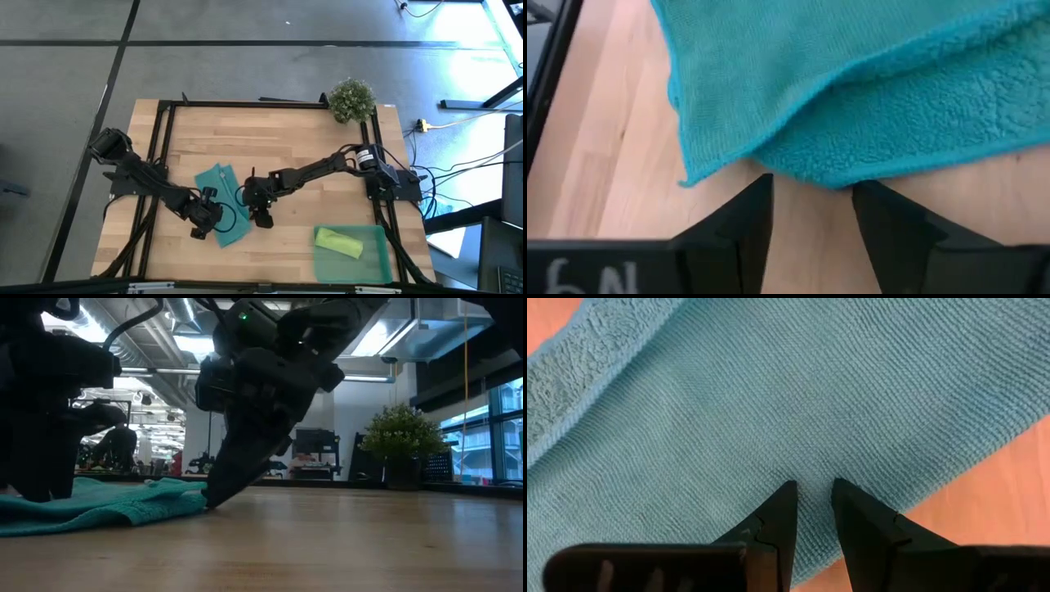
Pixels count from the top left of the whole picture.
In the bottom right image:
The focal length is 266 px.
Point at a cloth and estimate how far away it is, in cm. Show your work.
Pixel: (813, 490)
Edge pixels: (555, 445), (1003, 445)
Span in the image = 1003 - 555 = 448 px
Real span: about 18.0 cm
Distance from the camera = focal length * real span / span in the image = 266 * 18.0 / 448 = 10.7 cm
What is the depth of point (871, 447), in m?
0.100
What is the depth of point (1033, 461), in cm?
9.8
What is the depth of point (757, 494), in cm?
10.6
